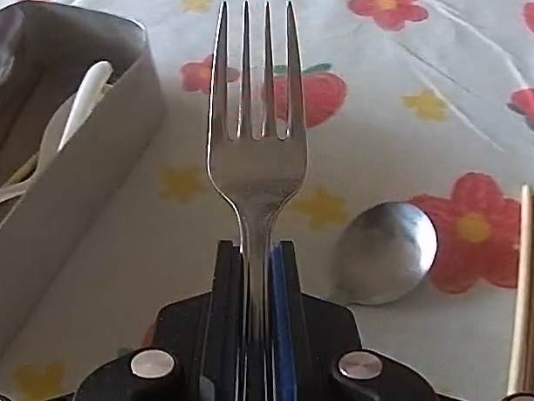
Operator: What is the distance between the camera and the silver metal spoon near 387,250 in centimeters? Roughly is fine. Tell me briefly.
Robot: Around 23 centimeters.
